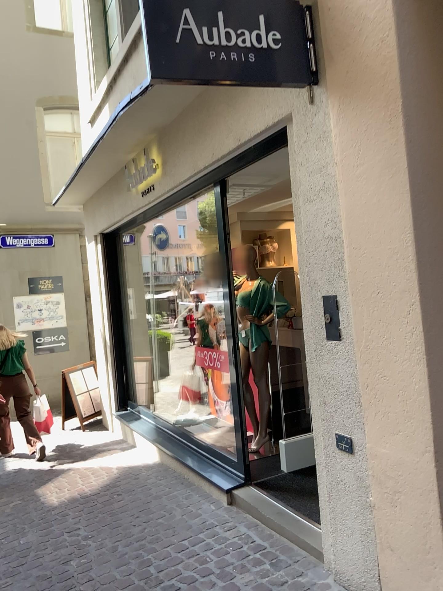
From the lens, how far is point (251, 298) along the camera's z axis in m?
4.10

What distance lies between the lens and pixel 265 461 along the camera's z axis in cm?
379

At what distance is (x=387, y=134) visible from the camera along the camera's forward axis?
1803 mm

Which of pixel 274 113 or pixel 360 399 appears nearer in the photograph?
pixel 360 399

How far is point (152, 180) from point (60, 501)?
8.80 feet

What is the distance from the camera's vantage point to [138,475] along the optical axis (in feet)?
14.0

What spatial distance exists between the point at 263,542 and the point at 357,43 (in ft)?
8.46

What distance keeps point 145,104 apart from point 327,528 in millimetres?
2719

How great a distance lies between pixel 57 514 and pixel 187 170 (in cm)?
272

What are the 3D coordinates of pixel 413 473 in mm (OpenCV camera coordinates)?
(717, 674, 1852)

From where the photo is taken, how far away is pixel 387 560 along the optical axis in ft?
6.70

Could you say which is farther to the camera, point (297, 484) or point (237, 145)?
point (297, 484)

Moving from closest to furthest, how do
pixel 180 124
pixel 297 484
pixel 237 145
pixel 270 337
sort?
pixel 237 145
pixel 297 484
pixel 180 124
pixel 270 337

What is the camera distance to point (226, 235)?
12.0ft

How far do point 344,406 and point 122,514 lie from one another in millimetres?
2091

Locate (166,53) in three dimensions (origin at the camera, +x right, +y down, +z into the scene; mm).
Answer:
(-224, -956, 1958)

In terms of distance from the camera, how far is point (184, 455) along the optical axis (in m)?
4.49

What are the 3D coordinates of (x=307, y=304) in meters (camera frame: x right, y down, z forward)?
(0.41, 0.05, 2.41)

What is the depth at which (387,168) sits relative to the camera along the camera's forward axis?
1819 mm

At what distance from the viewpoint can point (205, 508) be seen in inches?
134

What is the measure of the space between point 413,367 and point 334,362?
0.49 metres

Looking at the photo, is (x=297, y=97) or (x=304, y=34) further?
(x=297, y=97)

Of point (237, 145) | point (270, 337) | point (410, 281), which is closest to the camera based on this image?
point (410, 281)
